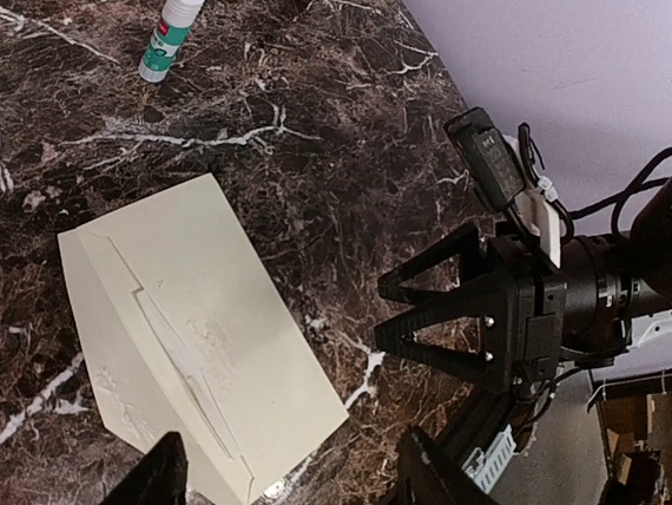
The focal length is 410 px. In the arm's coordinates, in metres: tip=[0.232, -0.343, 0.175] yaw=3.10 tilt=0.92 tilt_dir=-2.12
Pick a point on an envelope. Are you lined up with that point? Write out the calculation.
Envelope: pixel (196, 351)
Where the gripper would land if lowered straight down: (147, 403)
Error right in the picture ≈ 0.032 m
Error up in the picture ≈ 0.035 m
Picture right, in the arm's axes = (cos(yaw), sin(yaw)) = (cos(3.10), sin(3.10)) = (-0.999, 0.042)
Picture up, in the arm's axes = (-sin(yaw), cos(yaw)) = (-0.042, -0.999)
Move = error right * picture right + error up * picture up = 0.032 * (-0.999, 0.042) + 0.035 * (-0.042, -0.999) = (-0.033, -0.034) m
Target = tip + move = (0.232, -0.343) + (-0.033, -0.034) = (0.199, -0.377) m
Distance to move = sqrt((-0.033)^2 + (-0.034)^2) = 0.047 m
Lined up (within 0.02 m)? 0.047 >= 0.02, so no
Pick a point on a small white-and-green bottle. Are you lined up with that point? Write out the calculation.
Small white-and-green bottle: pixel (185, 0)
Where the gripper would land if lowered straight down: (147, 403)
Error right in the picture ≈ -0.026 m (as if seen from straight overhead; perspective puts the point's pixel right of the landing spot)
Error up in the picture ≈ 0.237 m
Picture right, in the arm's axes = (cos(yaw), sin(yaw)) = (cos(3.10), sin(3.10)) = (-0.999, 0.042)
Picture up, in the arm's axes = (-sin(yaw), cos(yaw)) = (-0.042, -0.999)
Move = error right * picture right + error up * picture up = -0.026 * (-0.999, 0.042) + 0.237 * (-0.042, -0.999) = (0.016, -0.238) m
Target = tip + move = (0.232, -0.343) + (0.016, -0.238) = (0.248, -0.581) m
Distance to move = sqrt(0.016^2 + (-0.238)^2) = 0.239 m
Lined up (within 0.02 m)? 0.239 >= 0.02, so no
